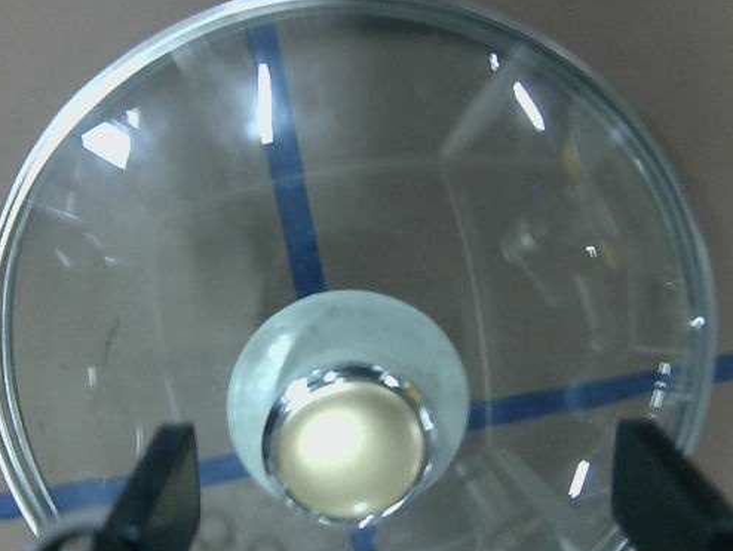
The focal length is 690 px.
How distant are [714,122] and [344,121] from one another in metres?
0.117

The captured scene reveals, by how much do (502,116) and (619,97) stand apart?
0.120 ft

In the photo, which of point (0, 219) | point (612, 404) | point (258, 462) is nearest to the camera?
point (258, 462)

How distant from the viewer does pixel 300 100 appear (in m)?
0.215

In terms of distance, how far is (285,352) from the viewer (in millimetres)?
180

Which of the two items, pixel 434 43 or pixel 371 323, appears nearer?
pixel 371 323

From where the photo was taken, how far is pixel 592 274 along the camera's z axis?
0.754 feet

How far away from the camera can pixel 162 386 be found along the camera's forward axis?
0.759 feet

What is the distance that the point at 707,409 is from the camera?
0.242 meters

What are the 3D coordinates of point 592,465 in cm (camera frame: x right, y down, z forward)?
(7.9, 6.6, 24.4)

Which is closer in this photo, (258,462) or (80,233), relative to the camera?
(258,462)

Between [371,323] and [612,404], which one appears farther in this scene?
[612,404]

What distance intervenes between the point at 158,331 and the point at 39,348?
1.55 inches

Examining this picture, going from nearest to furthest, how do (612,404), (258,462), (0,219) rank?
(258,462)
(0,219)
(612,404)

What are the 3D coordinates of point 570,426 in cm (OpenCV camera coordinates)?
(7.0, 5.2, 24.0)

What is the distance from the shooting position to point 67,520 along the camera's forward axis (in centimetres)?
23.6

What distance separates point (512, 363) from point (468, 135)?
0.077m

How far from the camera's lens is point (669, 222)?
22.7 cm

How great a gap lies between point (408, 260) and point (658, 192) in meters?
0.083

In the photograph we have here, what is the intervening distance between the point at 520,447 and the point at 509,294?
0.055 m

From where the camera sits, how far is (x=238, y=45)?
0.211m

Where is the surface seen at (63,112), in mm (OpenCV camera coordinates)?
(-93, -50, 210)

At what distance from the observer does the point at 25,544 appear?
0.791 ft
